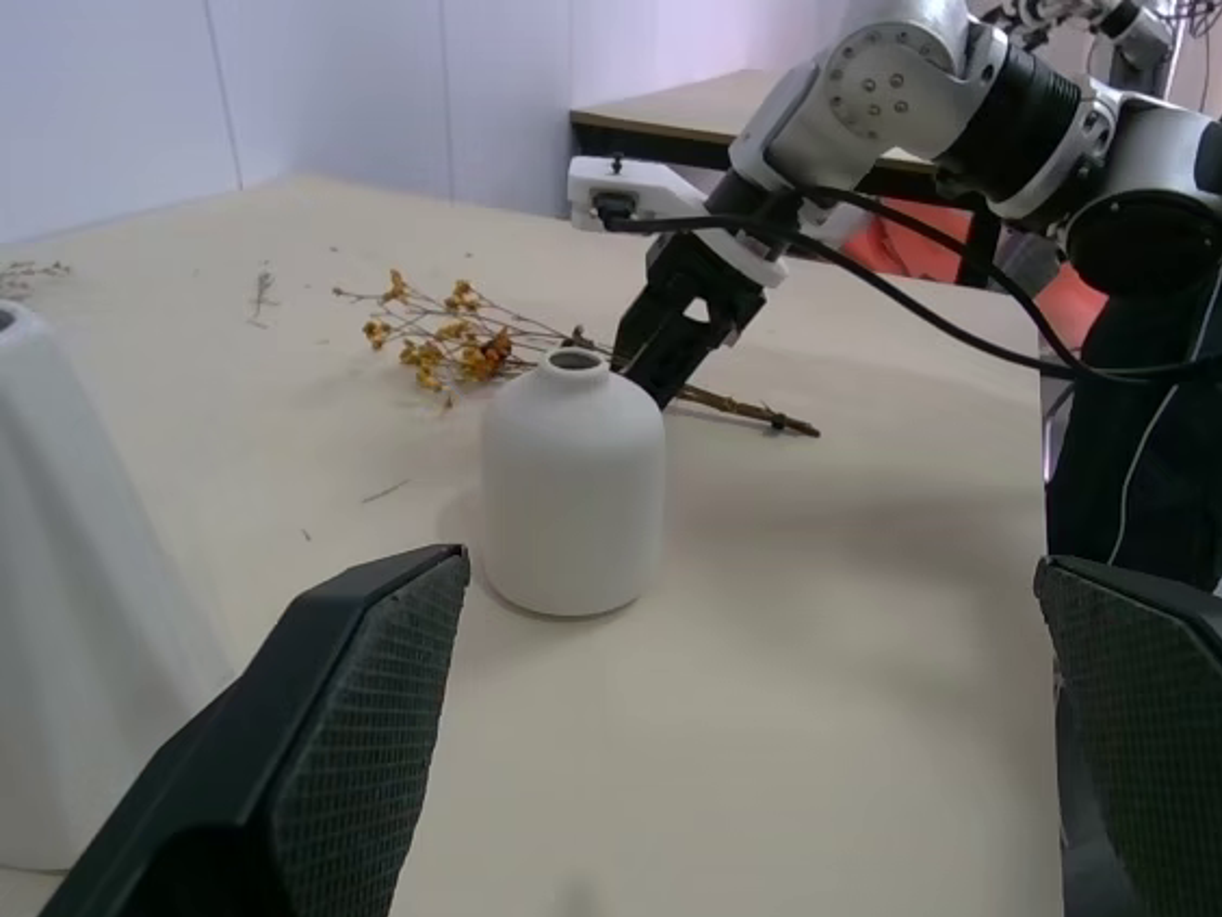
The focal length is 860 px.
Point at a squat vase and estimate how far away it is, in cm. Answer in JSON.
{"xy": [568, 484], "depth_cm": 30.7}
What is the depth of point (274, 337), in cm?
53.8
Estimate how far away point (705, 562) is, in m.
0.371
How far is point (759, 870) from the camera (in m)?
0.247
